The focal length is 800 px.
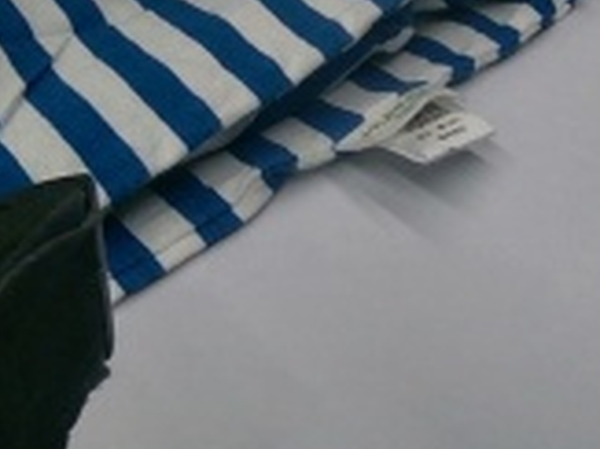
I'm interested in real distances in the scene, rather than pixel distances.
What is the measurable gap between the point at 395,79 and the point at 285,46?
0.029 metres

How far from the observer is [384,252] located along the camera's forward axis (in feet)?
0.526

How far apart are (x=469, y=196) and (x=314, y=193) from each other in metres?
0.033

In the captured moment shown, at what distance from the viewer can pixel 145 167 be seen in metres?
0.177

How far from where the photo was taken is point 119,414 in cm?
14.2

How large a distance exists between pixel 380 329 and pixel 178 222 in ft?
0.161

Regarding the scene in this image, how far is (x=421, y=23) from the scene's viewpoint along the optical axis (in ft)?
0.699

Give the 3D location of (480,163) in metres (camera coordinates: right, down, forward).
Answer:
(0.040, -0.013, 0.175)

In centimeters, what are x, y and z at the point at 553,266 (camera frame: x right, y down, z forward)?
(5.0, 0.8, 15.4)

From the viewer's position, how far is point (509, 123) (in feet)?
0.600

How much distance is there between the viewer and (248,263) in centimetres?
16.2

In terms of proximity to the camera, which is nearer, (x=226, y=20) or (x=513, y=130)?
(x=513, y=130)

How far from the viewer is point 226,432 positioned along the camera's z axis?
13.7 centimetres

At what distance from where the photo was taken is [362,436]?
13.4 centimetres

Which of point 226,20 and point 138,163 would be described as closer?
point 138,163

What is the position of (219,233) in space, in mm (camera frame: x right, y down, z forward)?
(-16, 2, 167)

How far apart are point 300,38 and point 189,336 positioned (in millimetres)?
84

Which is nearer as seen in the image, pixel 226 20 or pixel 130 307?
pixel 130 307

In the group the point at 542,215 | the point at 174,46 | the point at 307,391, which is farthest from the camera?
the point at 174,46

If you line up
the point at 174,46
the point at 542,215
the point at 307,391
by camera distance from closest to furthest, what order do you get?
the point at 307,391 < the point at 542,215 < the point at 174,46

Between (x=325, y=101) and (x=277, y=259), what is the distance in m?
0.049

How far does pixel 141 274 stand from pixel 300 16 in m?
0.082

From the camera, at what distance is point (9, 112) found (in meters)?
0.196
